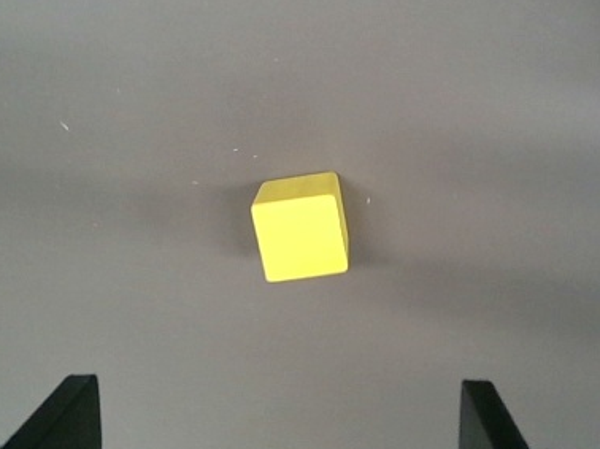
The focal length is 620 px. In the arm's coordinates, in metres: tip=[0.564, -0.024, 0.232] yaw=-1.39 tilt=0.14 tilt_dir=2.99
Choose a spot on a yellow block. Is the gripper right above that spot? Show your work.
Yellow block: at (299, 219)
Spot straight below the gripper: (318, 193)
Error right in the image ≈ -0.011 m
Error up in the image ≈ -0.013 m
Image right, in the arm's axes = (cos(yaw), sin(yaw)) = (cos(-1.39), sin(-1.39)) = (0.180, -0.984)
Image up, in the arm's axes = (-sin(yaw), cos(yaw)) = (0.984, 0.180)
Move = error right × image right + error up × image up = -0.011 × (0.180, -0.984) + (-0.013) × (0.984, 0.180) = (-0.015, 0.008) m
Goal = tip + move = (0.564, -0.024) + (-0.015, 0.008) = (0.549, -0.016) m
Distance to move = √((-0.015)² + 0.008²) = 0.017 m
Lined up (within 0.02 m)? 0.017 < 0.02, so yes
